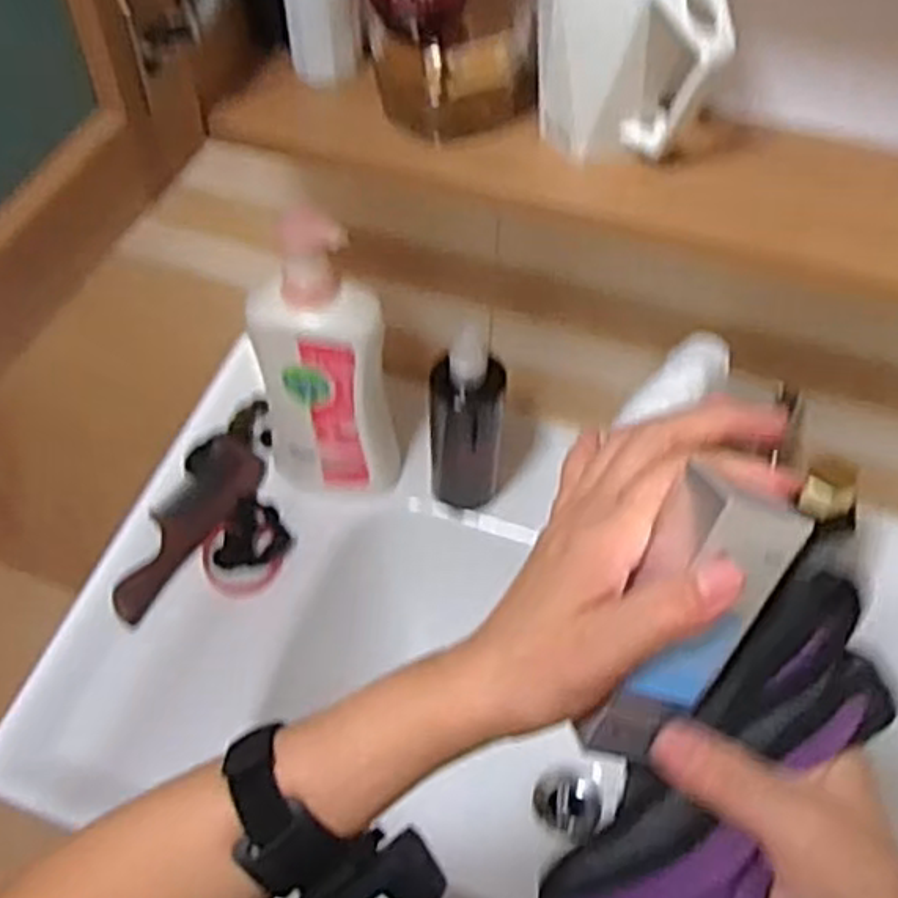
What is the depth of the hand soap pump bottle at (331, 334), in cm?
74.6
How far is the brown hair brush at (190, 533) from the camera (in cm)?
83.7
